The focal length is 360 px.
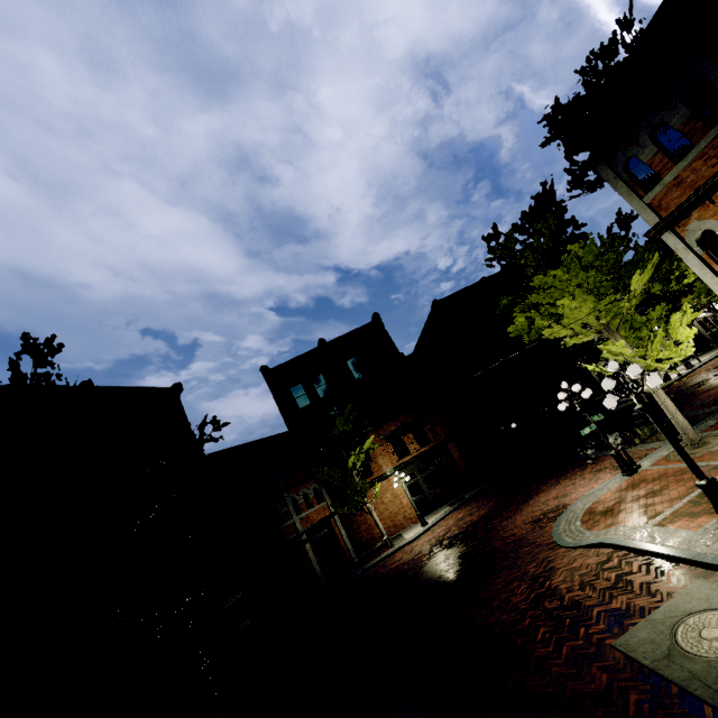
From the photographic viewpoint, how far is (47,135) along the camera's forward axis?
260 ft

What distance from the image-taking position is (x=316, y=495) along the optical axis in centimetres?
2491

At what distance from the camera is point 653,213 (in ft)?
32.9

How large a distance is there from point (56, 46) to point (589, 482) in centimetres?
12243

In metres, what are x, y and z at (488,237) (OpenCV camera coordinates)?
(5.25, -4.93, 14.54)

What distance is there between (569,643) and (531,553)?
188 inches

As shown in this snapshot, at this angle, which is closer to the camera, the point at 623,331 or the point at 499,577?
the point at 499,577

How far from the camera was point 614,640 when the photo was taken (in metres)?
6.01

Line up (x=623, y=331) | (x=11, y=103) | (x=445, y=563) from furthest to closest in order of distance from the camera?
(x=11, y=103), (x=445, y=563), (x=623, y=331)

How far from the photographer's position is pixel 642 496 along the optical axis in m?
10.3

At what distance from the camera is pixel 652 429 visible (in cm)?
1672

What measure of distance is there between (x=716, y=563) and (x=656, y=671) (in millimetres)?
2442

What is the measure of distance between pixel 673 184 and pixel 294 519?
75.8 ft

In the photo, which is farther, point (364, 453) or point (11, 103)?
point (11, 103)

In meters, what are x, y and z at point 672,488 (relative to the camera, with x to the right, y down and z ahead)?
(8.52, 3.52, 9.75)

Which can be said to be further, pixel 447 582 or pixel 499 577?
pixel 447 582

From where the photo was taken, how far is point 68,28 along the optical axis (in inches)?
3110

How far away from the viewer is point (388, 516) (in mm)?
25266

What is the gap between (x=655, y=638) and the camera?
5566 mm

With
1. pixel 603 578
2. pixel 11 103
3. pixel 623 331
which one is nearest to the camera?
pixel 603 578

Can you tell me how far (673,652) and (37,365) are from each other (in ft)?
38.9

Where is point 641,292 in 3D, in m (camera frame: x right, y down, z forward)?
(8.87, -2.10, 11.29)

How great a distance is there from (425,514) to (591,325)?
17.5m
